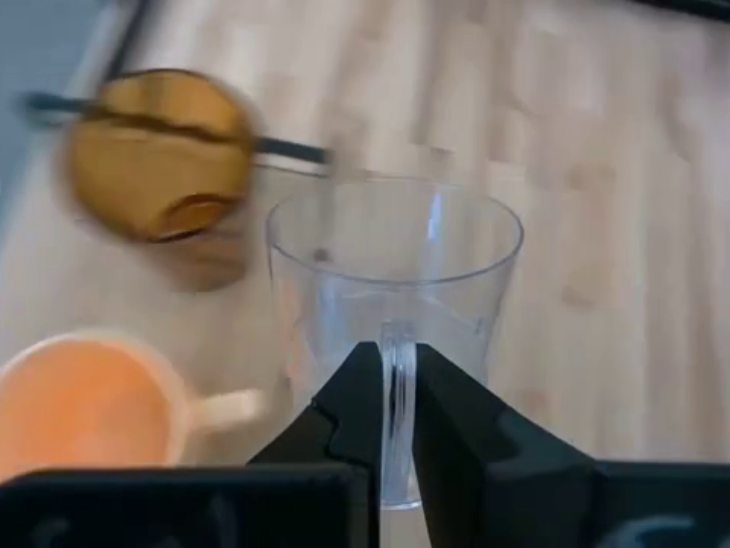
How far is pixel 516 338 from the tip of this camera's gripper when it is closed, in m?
0.40

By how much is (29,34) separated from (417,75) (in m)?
1.51

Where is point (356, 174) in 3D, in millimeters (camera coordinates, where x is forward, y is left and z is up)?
(520, 9, 105)

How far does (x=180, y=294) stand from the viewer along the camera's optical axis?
0.31 metres

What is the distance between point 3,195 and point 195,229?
1.42m

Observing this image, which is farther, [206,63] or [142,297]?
[206,63]

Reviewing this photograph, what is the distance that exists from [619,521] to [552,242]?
1.697ft

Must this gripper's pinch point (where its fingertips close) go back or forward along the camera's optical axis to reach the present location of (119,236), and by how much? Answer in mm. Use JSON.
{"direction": "forward", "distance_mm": 95}

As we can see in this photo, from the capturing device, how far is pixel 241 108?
0.760 ft

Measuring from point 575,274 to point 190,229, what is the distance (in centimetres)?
41.9

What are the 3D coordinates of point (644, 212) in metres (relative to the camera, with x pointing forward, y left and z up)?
(0.545, -0.303, 0.067)

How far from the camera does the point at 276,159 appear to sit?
337 mm

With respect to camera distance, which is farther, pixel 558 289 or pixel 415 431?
pixel 558 289

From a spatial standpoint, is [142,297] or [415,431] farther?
[142,297]

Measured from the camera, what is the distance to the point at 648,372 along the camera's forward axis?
0.49 metres

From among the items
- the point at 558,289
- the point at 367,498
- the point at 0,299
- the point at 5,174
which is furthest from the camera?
the point at 5,174

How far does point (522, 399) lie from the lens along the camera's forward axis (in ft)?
1.52

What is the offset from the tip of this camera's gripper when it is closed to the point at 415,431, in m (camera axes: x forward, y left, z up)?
(-0.025, -0.003, -0.007)

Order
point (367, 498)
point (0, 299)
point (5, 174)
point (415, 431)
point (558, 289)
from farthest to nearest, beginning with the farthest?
point (5, 174)
point (558, 289)
point (0, 299)
point (415, 431)
point (367, 498)

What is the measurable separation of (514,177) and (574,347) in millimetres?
190

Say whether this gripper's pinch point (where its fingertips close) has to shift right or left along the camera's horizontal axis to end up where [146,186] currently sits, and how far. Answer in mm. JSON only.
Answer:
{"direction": "left", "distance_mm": 101}

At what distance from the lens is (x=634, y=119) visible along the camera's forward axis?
586 mm

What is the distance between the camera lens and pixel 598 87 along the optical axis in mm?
595

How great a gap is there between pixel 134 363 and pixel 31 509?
0.654 ft

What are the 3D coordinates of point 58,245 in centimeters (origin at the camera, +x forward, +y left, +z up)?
(30.9, 19.8, 1.8)

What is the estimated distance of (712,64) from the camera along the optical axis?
0.63 m

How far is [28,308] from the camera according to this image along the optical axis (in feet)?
0.96
